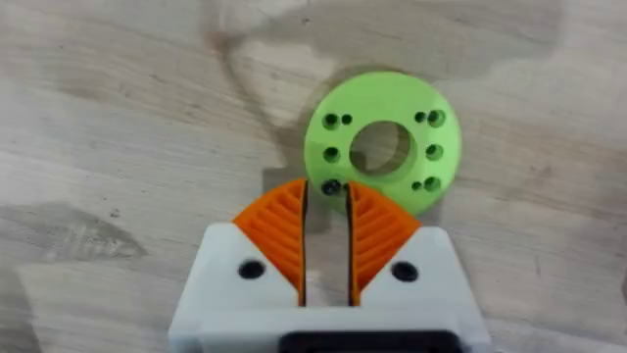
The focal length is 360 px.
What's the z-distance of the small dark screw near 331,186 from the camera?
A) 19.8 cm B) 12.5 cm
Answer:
A)
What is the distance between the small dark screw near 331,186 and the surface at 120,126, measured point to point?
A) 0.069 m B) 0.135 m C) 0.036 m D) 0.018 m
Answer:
B)
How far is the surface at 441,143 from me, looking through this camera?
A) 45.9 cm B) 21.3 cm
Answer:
B)
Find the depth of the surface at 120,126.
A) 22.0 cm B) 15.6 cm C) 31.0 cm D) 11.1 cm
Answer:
A)
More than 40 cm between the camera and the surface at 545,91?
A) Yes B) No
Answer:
B)
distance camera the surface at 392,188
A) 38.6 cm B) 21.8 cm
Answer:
B)
